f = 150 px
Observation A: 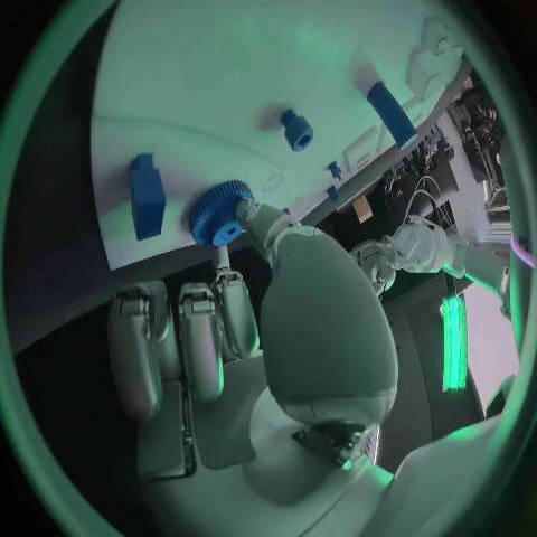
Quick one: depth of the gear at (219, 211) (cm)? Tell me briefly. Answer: Close to 10.3 cm.
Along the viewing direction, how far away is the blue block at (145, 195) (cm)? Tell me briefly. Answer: I'd say 4.3 cm.
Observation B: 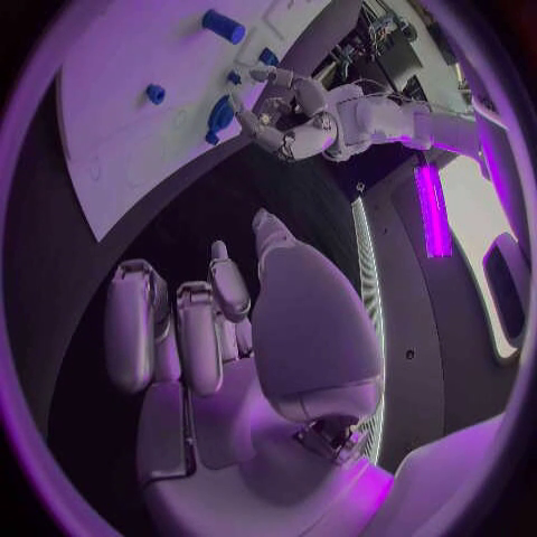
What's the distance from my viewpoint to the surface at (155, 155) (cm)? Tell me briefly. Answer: It's roughly 14.5 cm from the lens.
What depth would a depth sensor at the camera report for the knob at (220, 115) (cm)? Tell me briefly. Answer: It's 19.9 cm away.
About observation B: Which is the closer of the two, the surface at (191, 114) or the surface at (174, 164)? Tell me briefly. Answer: It looks like the surface at (191, 114) is nearer.
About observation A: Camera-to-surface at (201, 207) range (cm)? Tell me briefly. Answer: Depth: 9.5 cm.
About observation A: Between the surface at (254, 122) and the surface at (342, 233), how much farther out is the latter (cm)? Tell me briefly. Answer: About 219.7 cm further away.
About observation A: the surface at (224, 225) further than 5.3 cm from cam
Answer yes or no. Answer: yes
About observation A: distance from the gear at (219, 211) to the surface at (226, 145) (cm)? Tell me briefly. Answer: I get 4.2 cm.
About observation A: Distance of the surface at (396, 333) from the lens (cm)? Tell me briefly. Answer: The surface at (396, 333) sits about 149.3 cm away.
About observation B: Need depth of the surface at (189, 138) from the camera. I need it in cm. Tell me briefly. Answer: Around 19.1 cm.
